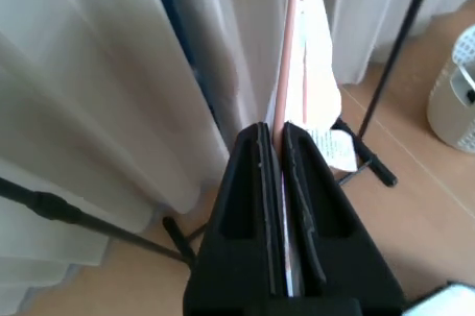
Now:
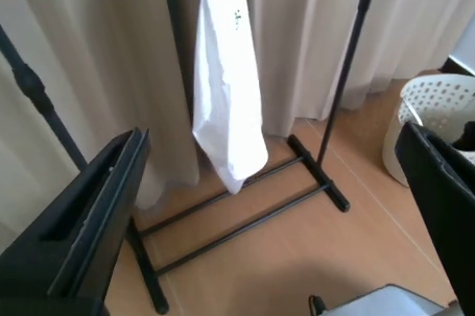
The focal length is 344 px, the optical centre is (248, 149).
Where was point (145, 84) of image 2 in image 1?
[165, 111]
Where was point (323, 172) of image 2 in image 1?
[365, 147]
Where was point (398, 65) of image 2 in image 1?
[439, 1]
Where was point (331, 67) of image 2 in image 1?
[366, 30]
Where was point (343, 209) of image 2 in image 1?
[390, 184]
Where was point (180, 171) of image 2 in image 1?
[213, 170]
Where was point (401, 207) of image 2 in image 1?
[453, 173]
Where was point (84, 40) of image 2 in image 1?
[90, 104]
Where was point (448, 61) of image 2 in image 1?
out of view
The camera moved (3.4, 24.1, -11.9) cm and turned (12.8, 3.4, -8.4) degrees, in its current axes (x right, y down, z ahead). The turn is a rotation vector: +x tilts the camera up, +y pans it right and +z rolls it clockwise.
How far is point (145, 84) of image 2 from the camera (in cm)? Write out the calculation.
Same point in image 1: (165, 111)
Lens distortion: small
Corrected for the turn = (165, 111) rotated by (-12.8, -3.4, 8.4) degrees = (144, 174)
Shift in y = 174 - 84 = 90 px
Pixels from centre = 174 - 149 = 25 px
Depth = (focal length × move down - pixels from centre × move ahead) / shift = (344 × 24.1 - 25 × (-11.9)) / 90 = (8290.4 - (-297.5)) / 90 = 8587.9 / 90 = 95.4 cm
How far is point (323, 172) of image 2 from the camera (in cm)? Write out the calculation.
Same point in image 1: (365, 147)
Lens distortion: small
Corrected for the turn = (365, 147) rotated by (-12.8, -3.4, 8.4) degrees = (339, 240)
Shift in y = 240 - 172 = 68 px
Pixels from centre = 240 - 149 = 91 px
Depth = (focal length × move down - pixels from centre × move ahead) / shift = (344 × 24.1 - 91 × (-11.9)) / 68 = (8290.4 - (-1082.9)) / 68 = 9373.3 / 68 = 137.8 cm
